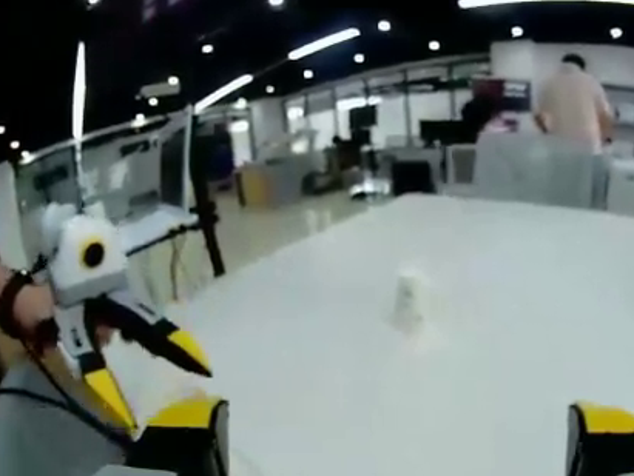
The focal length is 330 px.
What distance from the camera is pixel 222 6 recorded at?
10.221 feet

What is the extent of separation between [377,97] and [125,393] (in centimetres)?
587.0

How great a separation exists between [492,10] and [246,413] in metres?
4.970

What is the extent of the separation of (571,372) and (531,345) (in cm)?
6.9

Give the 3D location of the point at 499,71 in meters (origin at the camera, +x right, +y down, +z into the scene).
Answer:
(2.580, -2.631, 3.951)

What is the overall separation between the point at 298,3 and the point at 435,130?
2.724 m

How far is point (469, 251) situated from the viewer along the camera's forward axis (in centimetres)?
63.9

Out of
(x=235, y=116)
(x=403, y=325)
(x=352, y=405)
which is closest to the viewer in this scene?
(x=352, y=405)

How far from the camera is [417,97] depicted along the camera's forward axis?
5134 millimetres

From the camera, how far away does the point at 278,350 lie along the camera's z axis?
1.436 ft

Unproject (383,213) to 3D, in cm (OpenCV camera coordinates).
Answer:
(21.7, -8.3, 106.6)

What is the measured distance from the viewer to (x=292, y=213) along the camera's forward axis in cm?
478.8

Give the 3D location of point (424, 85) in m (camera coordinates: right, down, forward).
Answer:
(1.720, -2.680, 5.000)

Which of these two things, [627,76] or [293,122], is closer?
[627,76]

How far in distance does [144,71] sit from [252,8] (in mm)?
2059

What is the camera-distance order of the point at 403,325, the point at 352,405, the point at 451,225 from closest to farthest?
the point at 352,405 < the point at 403,325 < the point at 451,225

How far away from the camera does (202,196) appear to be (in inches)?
32.99

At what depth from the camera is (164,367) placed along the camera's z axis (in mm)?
436

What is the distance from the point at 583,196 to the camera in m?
0.804

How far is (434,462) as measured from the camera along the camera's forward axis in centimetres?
21.9

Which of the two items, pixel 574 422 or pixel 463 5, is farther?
pixel 463 5

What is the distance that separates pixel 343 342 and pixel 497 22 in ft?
16.930

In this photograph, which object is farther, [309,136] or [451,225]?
[309,136]
